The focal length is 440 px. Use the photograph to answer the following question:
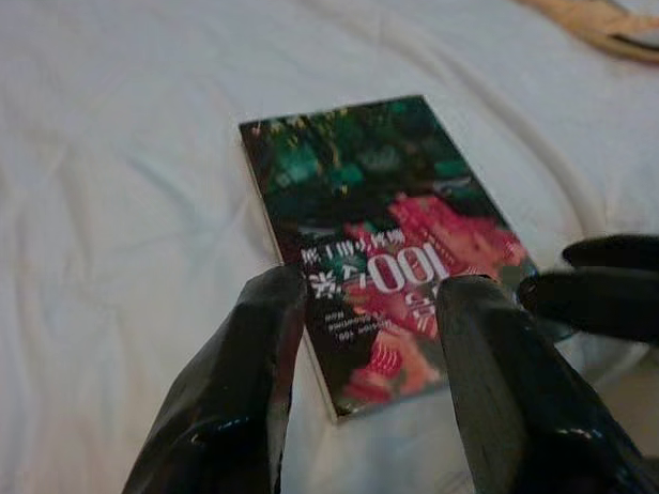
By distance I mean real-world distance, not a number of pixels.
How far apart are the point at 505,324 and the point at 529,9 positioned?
447 millimetres

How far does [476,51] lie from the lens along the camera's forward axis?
366 millimetres

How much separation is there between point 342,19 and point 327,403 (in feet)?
1.073

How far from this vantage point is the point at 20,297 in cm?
21.6

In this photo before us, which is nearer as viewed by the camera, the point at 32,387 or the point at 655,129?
the point at 32,387

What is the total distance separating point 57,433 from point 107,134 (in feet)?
0.608

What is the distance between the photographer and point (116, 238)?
0.240m

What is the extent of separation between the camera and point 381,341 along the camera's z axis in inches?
8.39

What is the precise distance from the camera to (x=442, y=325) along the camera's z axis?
10.3 centimetres

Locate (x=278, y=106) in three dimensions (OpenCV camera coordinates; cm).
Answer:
(-3.6, -9.9, 30.8)

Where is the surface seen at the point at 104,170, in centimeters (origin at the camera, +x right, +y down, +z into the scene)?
(-13.8, -4.7, 26.7)

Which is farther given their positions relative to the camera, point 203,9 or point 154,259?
point 203,9

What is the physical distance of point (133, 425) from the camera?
0.618ft

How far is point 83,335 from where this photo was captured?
0.208 metres

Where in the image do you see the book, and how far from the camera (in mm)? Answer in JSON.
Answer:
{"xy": [385, 233], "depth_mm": 246}

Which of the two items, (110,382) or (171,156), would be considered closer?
(110,382)

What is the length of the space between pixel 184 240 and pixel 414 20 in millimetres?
292

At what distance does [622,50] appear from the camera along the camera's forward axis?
378 mm
